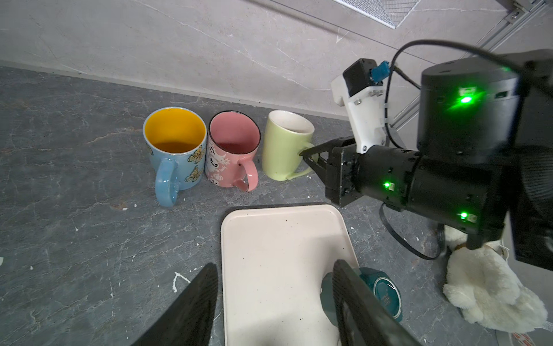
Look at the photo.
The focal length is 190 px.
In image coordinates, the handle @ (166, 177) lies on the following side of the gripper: left.
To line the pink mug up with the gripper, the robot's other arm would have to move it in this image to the right.
